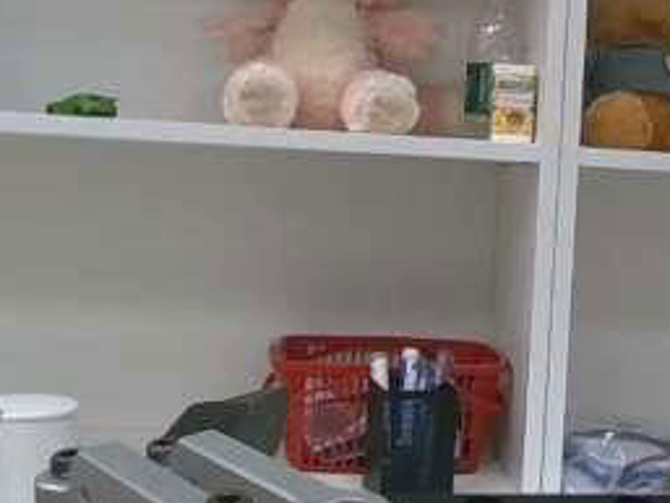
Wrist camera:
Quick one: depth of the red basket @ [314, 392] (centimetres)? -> 104.9 cm.
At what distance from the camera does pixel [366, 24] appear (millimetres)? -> 1089 mm.
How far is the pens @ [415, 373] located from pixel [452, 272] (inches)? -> 9.3 in.
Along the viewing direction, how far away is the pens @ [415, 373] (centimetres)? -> 101.5 cm.
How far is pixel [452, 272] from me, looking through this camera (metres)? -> 1.221 m.
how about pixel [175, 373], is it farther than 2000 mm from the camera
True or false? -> False.
